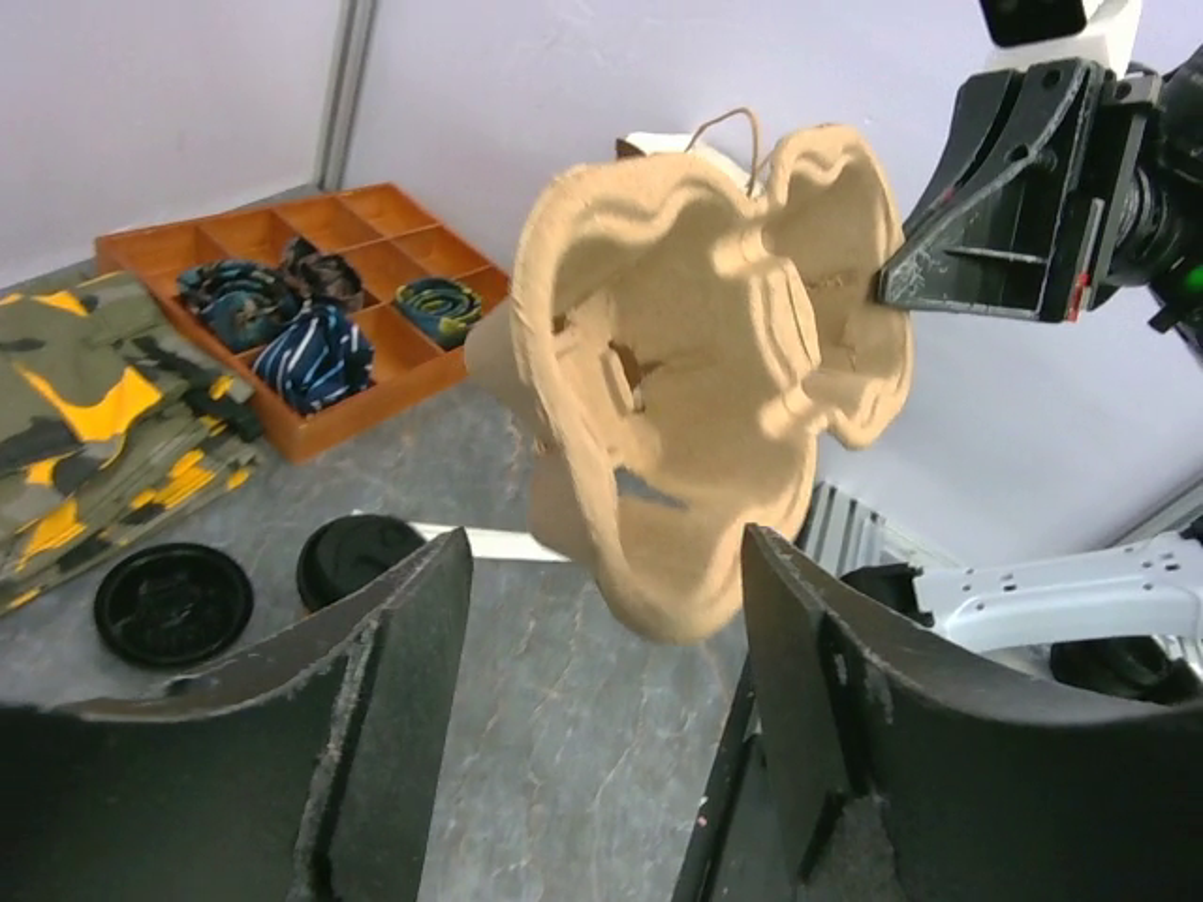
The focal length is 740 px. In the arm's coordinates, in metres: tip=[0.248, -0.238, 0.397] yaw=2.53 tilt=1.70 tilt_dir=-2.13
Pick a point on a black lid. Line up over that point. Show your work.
Black lid: at (173, 606)
Where the gripper would land: (604, 545)
Gap right in the picture ≈ -0.164 m
Gap up in the picture ≈ 0.189 m (measured in the arm's xy plane; from this camera angle, the point appears below the landing spot)
Picture right, in the arm's axes = (cos(yaw), sin(yaw)) = (cos(2.53), sin(2.53)) = (-0.819, 0.574)
Picture up, in the arm's axes = (-sin(yaw), cos(yaw)) = (-0.574, -0.819)
Move = gap right × picture right + gap up × picture up = -0.164 × (-0.819, 0.574) + 0.189 × (-0.574, -0.819) = (0.026, -0.249) m
Target = tip + move = (0.248, -0.238) + (0.026, -0.249) = (0.274, -0.487) m
Distance to move = √(0.026² + (-0.249)²) = 0.250 m
Lined up before the move (within 0.02 m)? 0.250 ≥ 0.02, so no
